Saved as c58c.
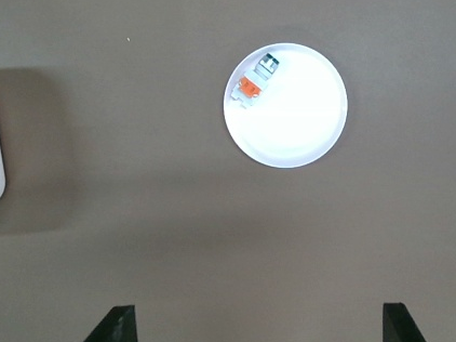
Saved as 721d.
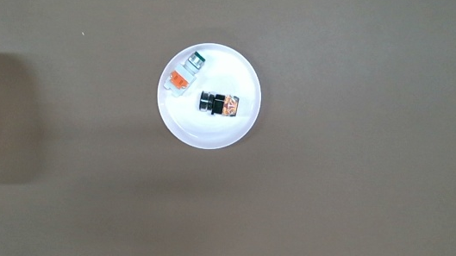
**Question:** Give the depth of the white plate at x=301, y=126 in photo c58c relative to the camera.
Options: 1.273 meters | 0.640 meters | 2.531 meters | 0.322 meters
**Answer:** 0.640 meters

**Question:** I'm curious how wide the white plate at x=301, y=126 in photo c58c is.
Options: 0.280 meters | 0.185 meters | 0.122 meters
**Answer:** 0.185 meters

